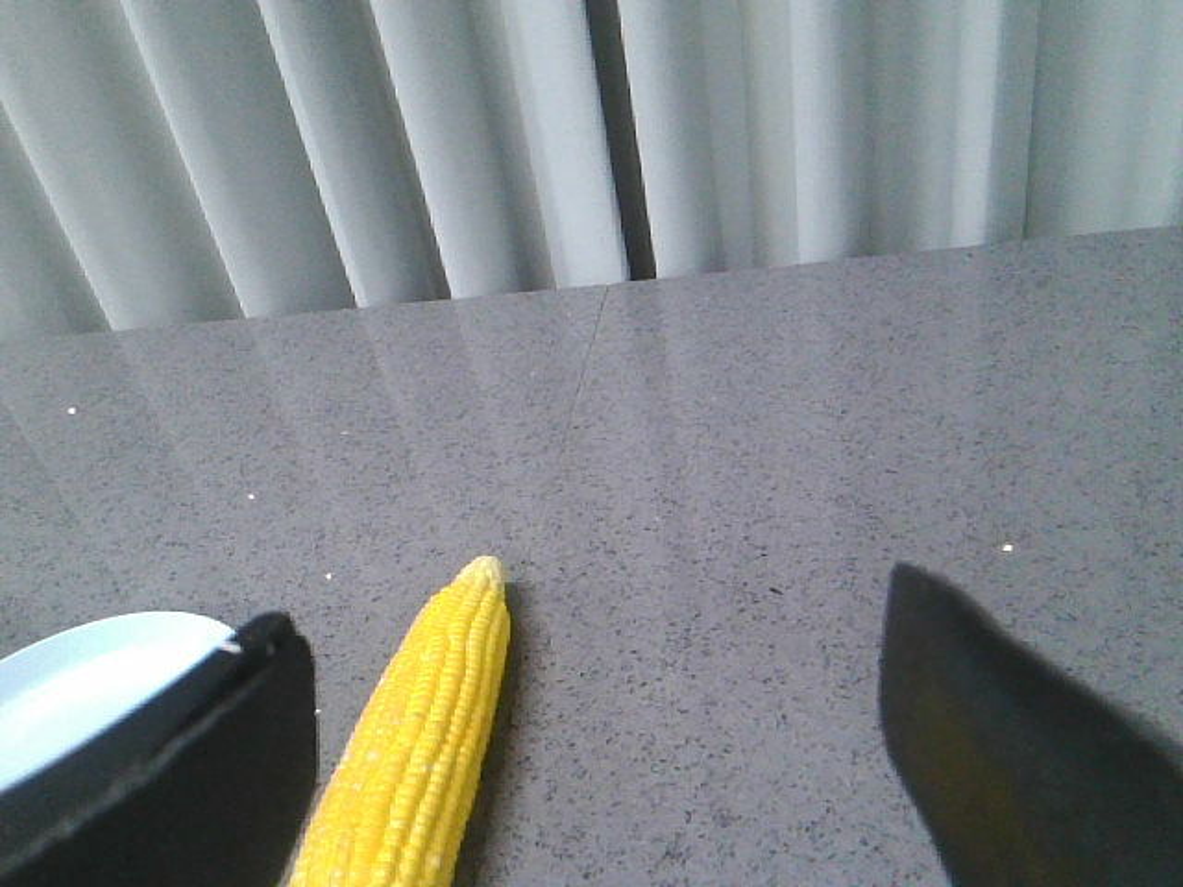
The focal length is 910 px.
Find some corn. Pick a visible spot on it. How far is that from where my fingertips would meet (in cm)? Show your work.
Where the fingertips would meet: at (609, 671), depth ≈ 11.7 cm
Corn: at (396, 804), depth ≈ 30.3 cm
Forward = object depth - fingertip depth = 30.3 - 11.7 = 18.6 cm
Right of the fingertips ≈ -6.6 cm
Down from the fingertips ≈ 9.5 cm
Distance = √(forward² + right² + down²) = √(18.6² + (-6.6)² + 9.5²) = 21.9 cm
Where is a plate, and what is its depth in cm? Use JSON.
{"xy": [87, 675], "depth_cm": 44.0}
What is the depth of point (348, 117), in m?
0.705
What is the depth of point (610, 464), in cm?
52.5
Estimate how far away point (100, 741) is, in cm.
8.3
